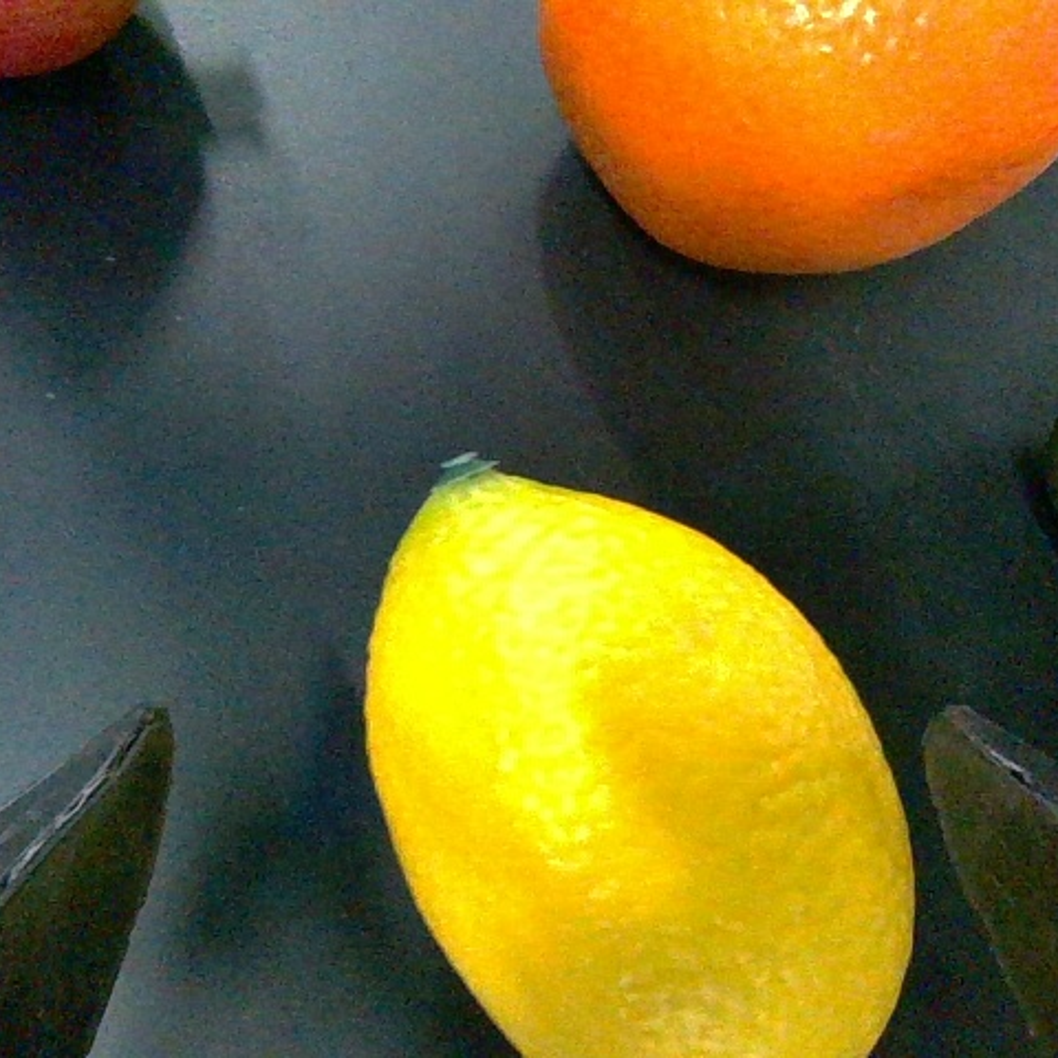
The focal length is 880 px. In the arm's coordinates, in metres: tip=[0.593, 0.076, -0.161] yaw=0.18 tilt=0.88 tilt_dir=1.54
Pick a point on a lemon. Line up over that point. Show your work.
Lemon: at (633, 772)
Spot straight below the gripper: (539, 736)
Gap right in the picture ~ 0.005 m
Gap up in the picture ~ -0.005 m
Picture right, in the arm's axes = (cos(yaw), sin(yaw)) = (cos(0.18), sin(0.18)) = (0.984, 0.179)
Picture up, in the arm's axes = (-sin(yaw), cos(yaw)) = (-0.179, 0.984)
Move = gap right * picture right + gap up * picture up = 0.005 * (0.984, 0.179) + (-0.005) * (-0.179, 0.984) = (0.006, -0.004) m
Target = tip + move = (0.593, 0.076) + (0.006, -0.004) = (0.599, 0.072) m
Length of the move = sqrt(0.006**2 + (-0.004)**2) = 0.007 m
Lined up before the move (within 0.02 m)? 0.007 < 0.02, so yes
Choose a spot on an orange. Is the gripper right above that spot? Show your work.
Orange: at (823, 111)
Spot straight below the gripper: (539, 736)
Gap right in the picture ~ 0.037 m
Gap up in the picture ~ 0.084 m
Picture right, in the arm's axes = (cos(yaw), sin(yaw)) = (cos(0.18), sin(0.18)) = (0.984, 0.179)
Picture up, in the arm's axes = (-sin(yaw), cos(yaw)) = (-0.179, 0.984)
Move = gap right * picture right + gap up * picture up = 0.037 * (0.984, 0.179) + 0.084 * (-0.179, 0.984) = (0.021, 0.089) m
Target = tip + move = (0.593, 0.076) + (0.021, 0.089) = (0.614, 0.165) m
Length of the move = sqrt(0.021**2 + 0.089**2) = 0.091 m
Lined up (within 0.02 m)? 0.091 >= 0.02, so no
